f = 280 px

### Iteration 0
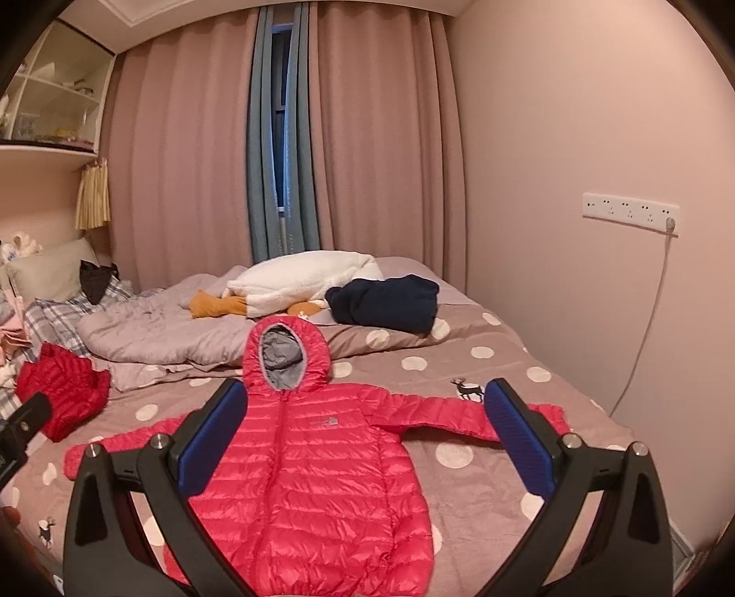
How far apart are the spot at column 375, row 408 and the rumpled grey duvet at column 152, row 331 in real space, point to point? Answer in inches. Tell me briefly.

Just about 34 in.

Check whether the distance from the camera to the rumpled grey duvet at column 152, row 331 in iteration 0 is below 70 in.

Yes.

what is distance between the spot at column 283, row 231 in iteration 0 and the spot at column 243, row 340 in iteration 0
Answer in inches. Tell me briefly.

Straight line: 35 in.


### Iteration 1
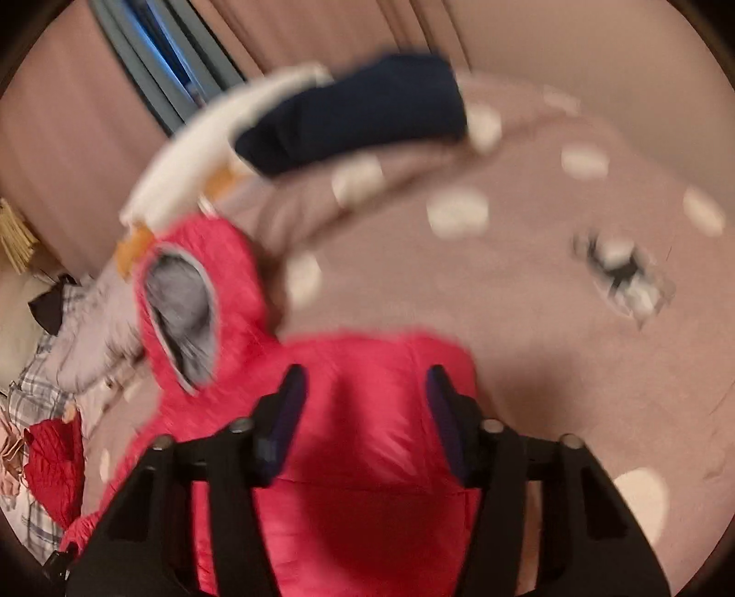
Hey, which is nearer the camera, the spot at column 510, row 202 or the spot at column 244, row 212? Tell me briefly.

the spot at column 510, row 202

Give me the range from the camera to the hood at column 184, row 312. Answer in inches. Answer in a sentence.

It's 11 in away.

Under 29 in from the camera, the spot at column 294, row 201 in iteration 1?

Yes.

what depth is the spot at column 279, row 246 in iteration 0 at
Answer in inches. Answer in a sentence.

The camera is 57 in from the spot at column 279, row 246 in iteration 0.

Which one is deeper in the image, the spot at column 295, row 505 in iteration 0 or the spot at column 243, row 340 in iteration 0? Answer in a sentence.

The farther one is the spot at column 243, row 340 in iteration 0.

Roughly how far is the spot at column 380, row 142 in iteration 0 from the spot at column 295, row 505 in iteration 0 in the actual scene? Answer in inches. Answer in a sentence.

My estimate is 61 in.

